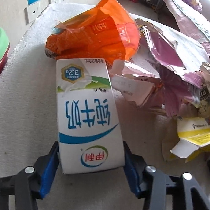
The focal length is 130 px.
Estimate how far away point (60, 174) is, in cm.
11.8
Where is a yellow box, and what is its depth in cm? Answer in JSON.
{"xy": [197, 135], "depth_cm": 11.5}
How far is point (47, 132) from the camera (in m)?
0.133
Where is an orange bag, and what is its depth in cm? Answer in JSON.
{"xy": [97, 36], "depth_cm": 13.4}
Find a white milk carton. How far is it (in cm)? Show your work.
Pixel: (87, 114)
Edges: (56, 117), (117, 112)
Apparent span = sqrt((117 - 56)^2 + (117 - 112)^2) = 61 px
Physical span ≈ 5.0 cm
Depth = focal length * physical span / apparent span = 130 * 5.0 / 61 = 10.7 cm
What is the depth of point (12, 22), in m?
0.356
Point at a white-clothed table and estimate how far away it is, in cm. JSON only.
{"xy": [17, 110], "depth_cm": 13.6}
